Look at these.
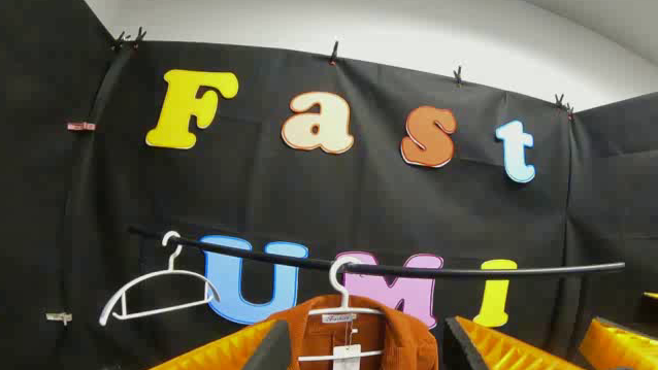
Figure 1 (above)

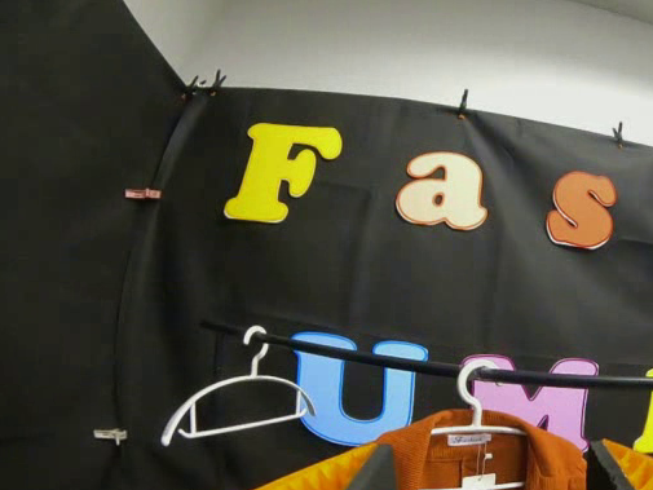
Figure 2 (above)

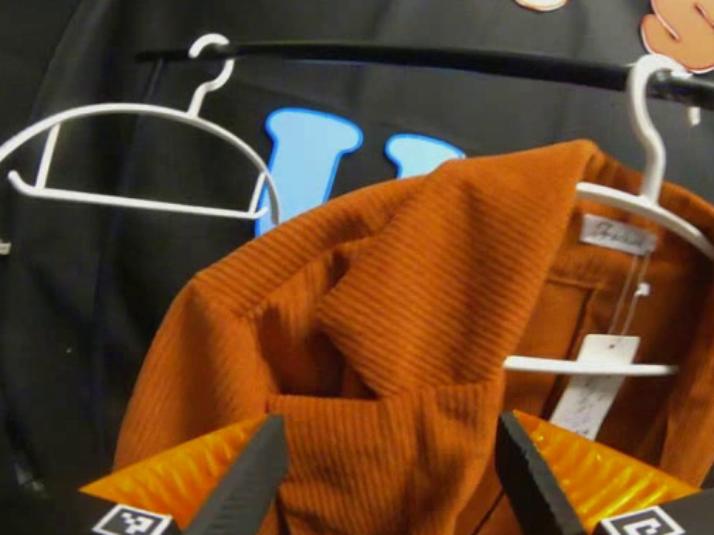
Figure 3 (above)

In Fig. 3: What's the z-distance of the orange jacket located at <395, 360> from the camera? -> 15.1 cm
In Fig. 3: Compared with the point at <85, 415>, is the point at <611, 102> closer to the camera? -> yes
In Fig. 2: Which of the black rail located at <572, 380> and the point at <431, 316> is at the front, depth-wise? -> the black rail located at <572, 380>
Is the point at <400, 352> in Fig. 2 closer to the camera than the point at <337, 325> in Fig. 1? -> no
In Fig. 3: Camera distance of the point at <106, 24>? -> 66.6 cm
